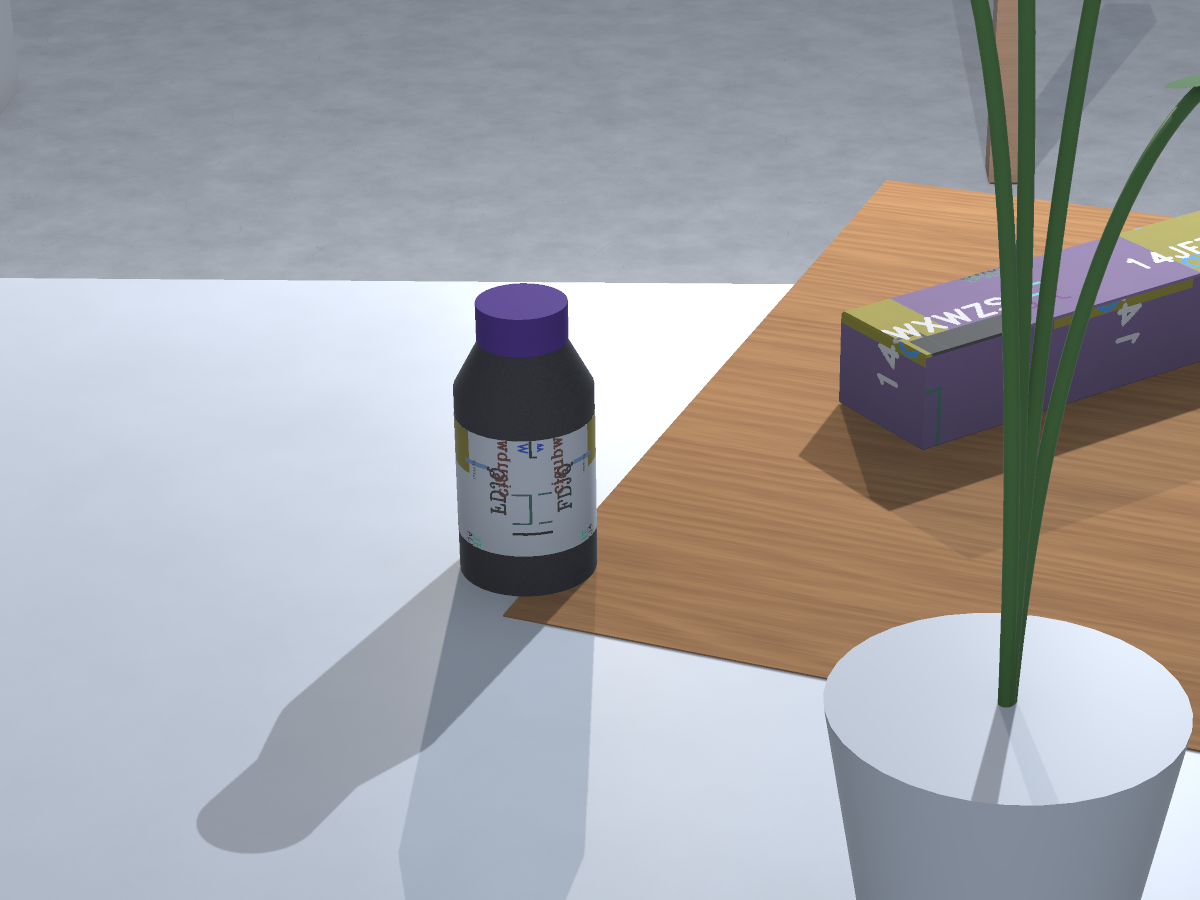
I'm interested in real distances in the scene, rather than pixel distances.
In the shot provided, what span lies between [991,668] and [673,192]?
8.611 ft

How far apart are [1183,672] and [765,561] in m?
0.147

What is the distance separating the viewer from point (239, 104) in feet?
11.847

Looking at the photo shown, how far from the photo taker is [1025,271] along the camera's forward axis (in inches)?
25.12

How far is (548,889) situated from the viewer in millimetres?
757

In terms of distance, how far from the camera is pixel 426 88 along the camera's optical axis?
12.005ft

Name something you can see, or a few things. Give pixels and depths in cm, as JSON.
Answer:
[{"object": "bottle", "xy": [525, 447], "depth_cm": 88.0}]

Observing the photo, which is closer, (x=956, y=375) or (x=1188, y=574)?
(x=1188, y=574)

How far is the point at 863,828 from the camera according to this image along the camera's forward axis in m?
0.678

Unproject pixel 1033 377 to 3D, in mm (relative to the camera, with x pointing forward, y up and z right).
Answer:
(650, 17, 103)

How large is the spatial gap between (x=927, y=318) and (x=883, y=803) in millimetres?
375

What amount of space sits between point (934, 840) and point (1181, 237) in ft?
1.571

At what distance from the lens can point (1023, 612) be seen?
676mm

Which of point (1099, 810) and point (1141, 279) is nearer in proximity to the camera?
point (1099, 810)

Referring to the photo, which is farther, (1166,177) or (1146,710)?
(1166,177)

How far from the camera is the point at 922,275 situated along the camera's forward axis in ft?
3.756

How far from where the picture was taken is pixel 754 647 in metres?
0.872

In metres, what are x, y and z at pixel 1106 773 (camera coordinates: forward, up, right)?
(0.656, -0.077, 0.121)
